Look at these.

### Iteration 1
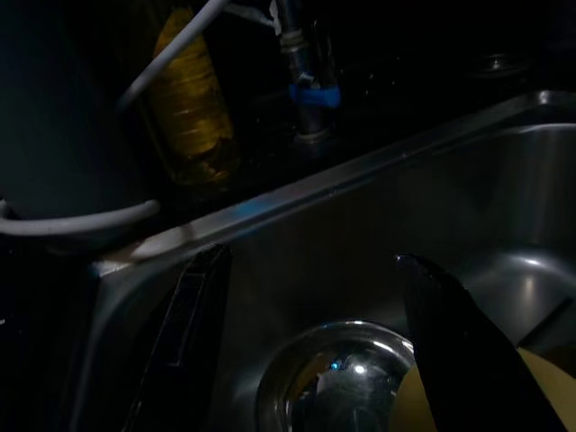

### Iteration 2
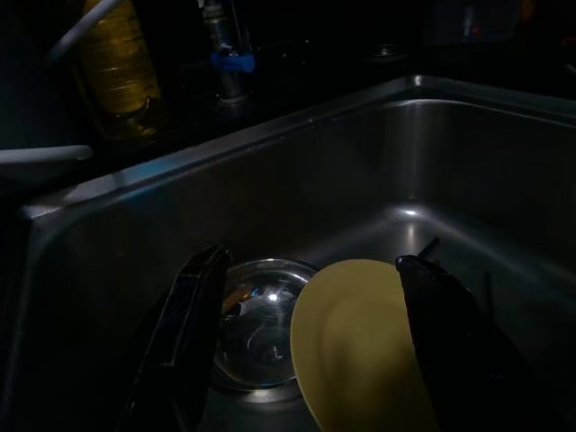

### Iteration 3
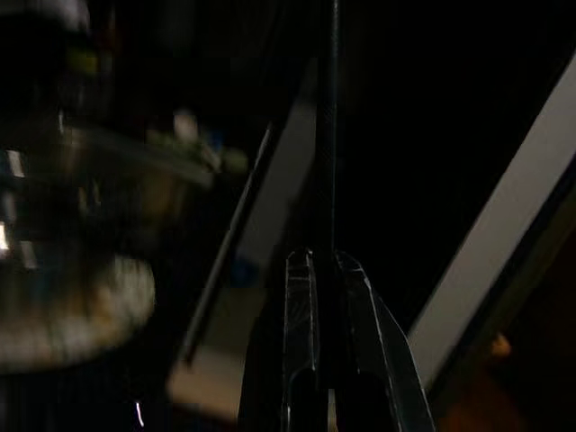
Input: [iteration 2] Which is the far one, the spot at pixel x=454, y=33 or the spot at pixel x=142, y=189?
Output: The spot at pixel x=454, y=33 is further away.
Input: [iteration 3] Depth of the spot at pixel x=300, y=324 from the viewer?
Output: The camera is 0.072 m from the spot at pixel x=300, y=324.
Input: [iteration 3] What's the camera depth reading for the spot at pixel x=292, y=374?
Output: The depth is 0.064 m.
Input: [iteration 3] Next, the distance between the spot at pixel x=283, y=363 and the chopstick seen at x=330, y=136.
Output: Roughly 0.055 m.
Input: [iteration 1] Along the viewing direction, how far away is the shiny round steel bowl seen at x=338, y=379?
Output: Around 0.350 m.
